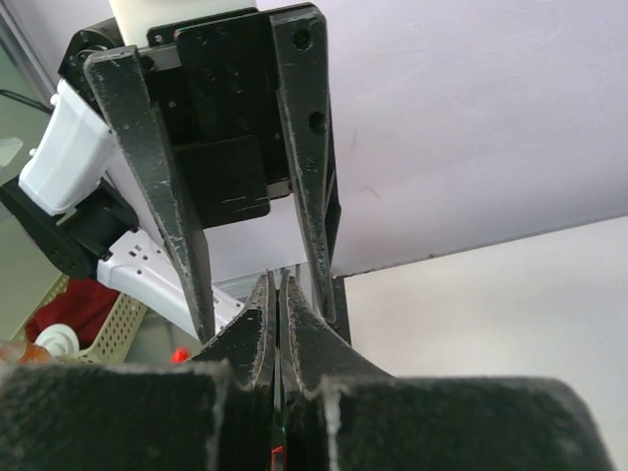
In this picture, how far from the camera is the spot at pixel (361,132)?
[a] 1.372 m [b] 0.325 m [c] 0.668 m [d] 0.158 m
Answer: [c] 0.668 m
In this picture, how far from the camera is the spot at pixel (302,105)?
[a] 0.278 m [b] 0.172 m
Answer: [b] 0.172 m
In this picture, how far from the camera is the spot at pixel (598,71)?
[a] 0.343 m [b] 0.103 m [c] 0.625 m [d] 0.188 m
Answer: [c] 0.625 m
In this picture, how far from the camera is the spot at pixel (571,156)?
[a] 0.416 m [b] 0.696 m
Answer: [b] 0.696 m
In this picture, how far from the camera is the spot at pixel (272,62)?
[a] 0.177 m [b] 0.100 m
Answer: [a] 0.177 m
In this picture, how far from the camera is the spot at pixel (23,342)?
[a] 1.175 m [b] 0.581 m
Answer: [b] 0.581 m
